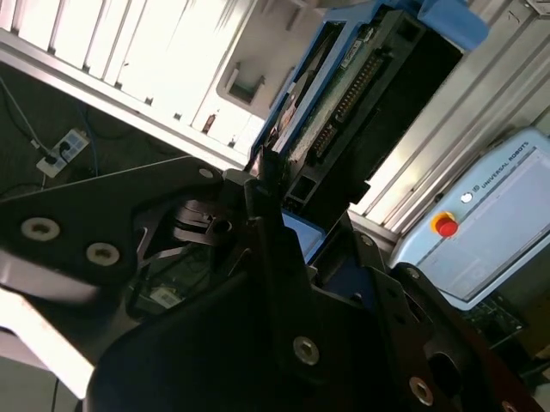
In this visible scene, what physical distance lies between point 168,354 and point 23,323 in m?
0.03

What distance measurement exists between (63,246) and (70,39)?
432 millimetres

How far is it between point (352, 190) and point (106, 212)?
0.08 meters

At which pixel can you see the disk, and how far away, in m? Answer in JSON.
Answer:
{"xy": [344, 95], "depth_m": 0.116}

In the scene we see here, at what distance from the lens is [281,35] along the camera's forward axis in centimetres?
39.7

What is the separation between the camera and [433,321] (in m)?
0.11

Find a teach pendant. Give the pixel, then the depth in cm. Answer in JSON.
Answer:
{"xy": [490, 223], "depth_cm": 52.6}

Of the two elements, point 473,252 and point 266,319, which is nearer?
point 266,319

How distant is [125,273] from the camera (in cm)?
6.9

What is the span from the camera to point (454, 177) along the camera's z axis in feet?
1.71

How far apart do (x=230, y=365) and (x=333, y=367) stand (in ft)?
0.08

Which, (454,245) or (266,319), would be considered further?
(454,245)

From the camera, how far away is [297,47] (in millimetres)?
404

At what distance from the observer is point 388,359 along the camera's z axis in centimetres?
7.6

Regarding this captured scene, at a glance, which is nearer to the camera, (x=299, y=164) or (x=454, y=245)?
(x=299, y=164)

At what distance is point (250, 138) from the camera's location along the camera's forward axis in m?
0.47

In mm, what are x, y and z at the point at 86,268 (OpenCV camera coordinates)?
(-37, 13, 66)

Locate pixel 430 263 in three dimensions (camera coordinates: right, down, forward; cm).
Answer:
(25.8, 10.0, 55.9)

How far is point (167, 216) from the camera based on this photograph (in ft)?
0.34
